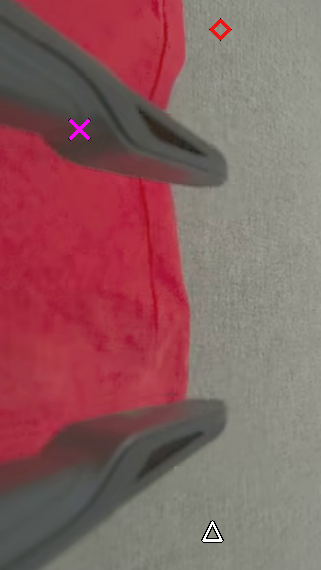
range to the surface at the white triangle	0.240 m
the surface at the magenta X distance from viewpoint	0.080 m
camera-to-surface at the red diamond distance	0.279 m
